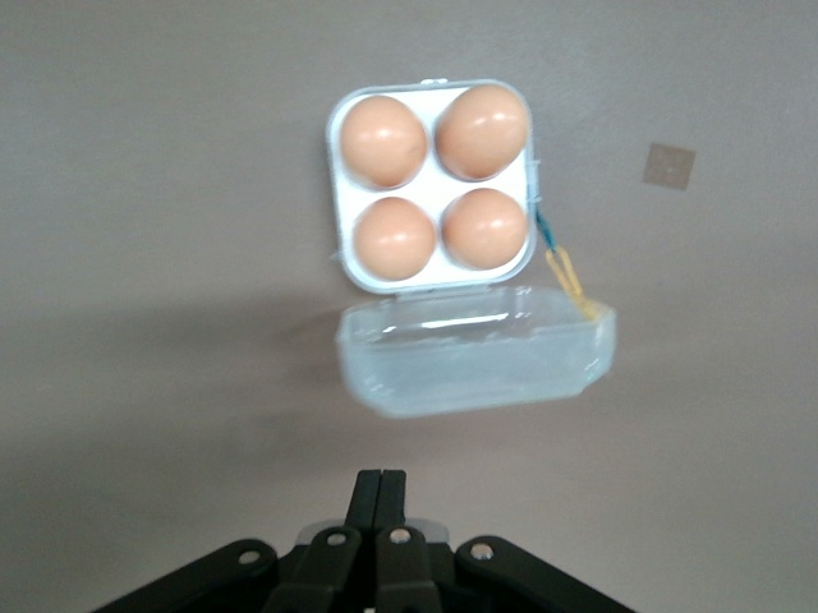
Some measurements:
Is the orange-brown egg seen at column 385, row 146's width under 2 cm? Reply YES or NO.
NO
